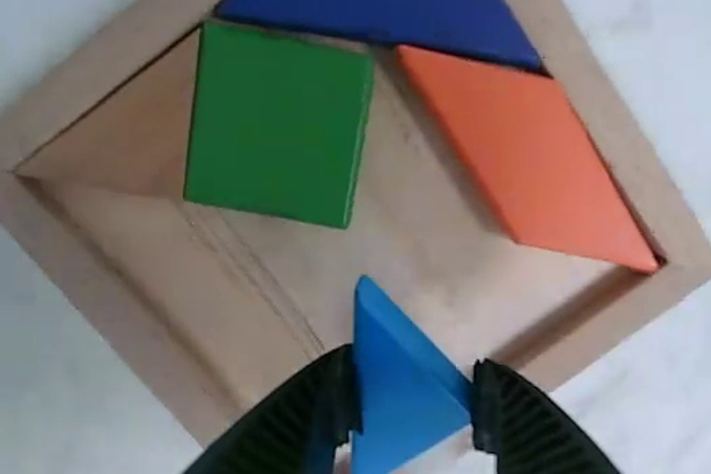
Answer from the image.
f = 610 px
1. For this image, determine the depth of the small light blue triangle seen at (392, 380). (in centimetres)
12 cm
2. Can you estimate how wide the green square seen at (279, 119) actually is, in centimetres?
3 cm
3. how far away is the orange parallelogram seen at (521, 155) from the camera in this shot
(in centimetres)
13 cm
